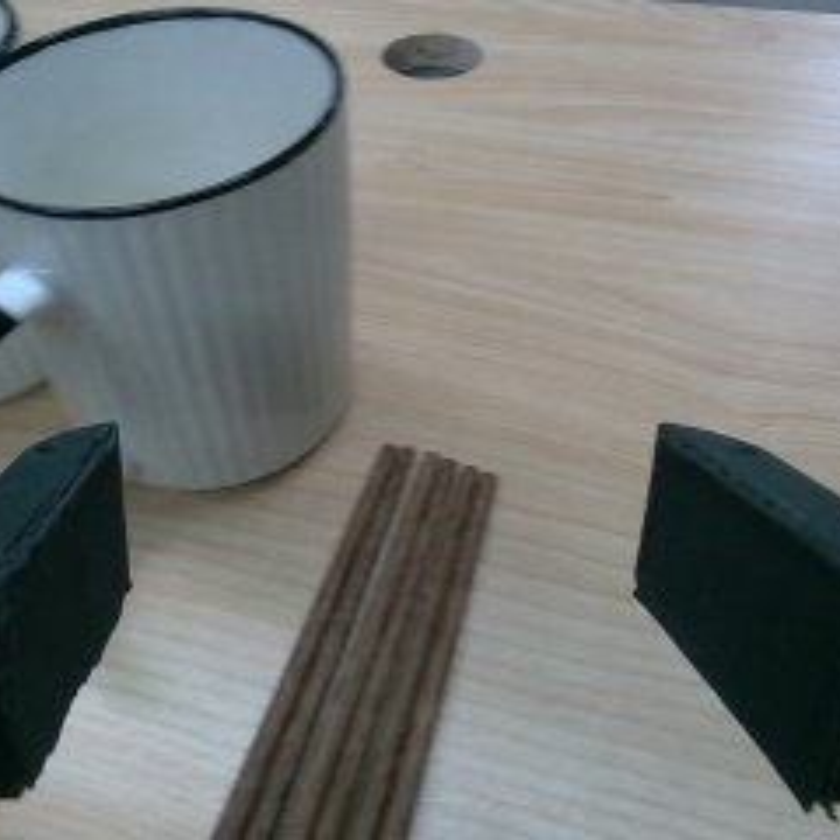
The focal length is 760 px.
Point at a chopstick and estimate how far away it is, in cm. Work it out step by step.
Location: (337, 757)
Edge pixels: (303, 635), (441, 694)
Apparent span = √((441 - 303)² + (694 - 635)²) = 150 px
Physical span ≈ 3.4 cm
Distance = focal length × physical span / apparent span = 760 × 3.4 / 150 = 17.2 cm
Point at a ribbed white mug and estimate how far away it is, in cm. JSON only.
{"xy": [145, 145], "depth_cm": 20.7}
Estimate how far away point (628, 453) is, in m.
0.213
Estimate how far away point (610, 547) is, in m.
0.194
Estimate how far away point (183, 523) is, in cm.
20.6
